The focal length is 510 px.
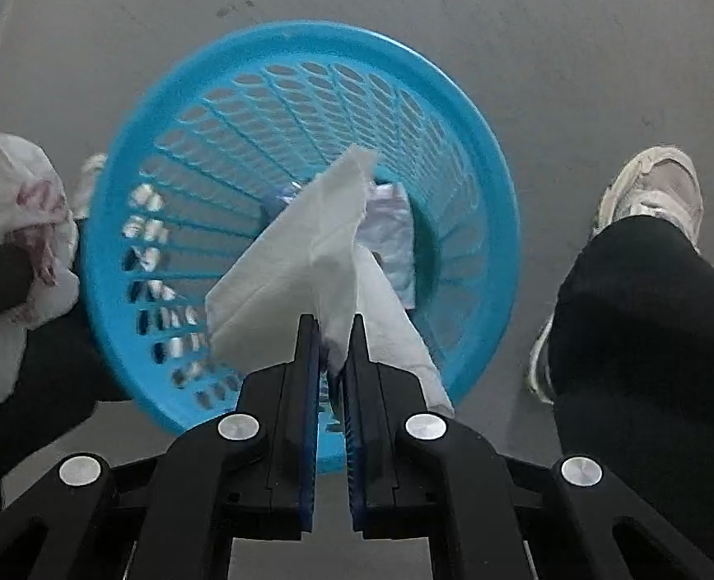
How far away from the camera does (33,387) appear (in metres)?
0.291

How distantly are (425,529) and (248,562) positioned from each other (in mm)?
573

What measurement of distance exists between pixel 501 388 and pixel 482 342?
0.263m

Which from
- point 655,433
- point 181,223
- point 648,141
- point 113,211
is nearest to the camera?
point 655,433

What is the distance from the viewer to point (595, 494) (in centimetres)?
6.6

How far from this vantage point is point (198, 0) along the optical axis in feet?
1.786

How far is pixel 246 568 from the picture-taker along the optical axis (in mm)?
545

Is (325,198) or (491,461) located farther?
(325,198)

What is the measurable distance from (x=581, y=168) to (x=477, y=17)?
0.203m

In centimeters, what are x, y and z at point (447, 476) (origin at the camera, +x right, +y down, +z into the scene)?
(1.4, 2.9, 7.3)

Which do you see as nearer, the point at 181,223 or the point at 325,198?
the point at 325,198

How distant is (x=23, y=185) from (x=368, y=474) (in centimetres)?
12.1

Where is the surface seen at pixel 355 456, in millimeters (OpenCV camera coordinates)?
(0, 29, 84)

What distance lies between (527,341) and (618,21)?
377 millimetres

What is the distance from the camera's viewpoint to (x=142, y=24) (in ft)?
1.828

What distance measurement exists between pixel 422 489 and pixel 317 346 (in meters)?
0.045

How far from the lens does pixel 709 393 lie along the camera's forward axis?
17.4 cm

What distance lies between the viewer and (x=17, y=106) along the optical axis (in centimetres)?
59.3

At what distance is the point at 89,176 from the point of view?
19.68 inches

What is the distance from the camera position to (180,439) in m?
0.077

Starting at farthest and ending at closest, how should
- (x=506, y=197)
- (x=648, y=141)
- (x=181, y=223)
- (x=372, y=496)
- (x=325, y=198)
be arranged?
(x=648, y=141) > (x=181, y=223) > (x=506, y=197) > (x=325, y=198) > (x=372, y=496)

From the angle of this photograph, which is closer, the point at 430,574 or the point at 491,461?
the point at 491,461

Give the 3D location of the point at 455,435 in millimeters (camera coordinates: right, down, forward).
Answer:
(17, 25, 82)
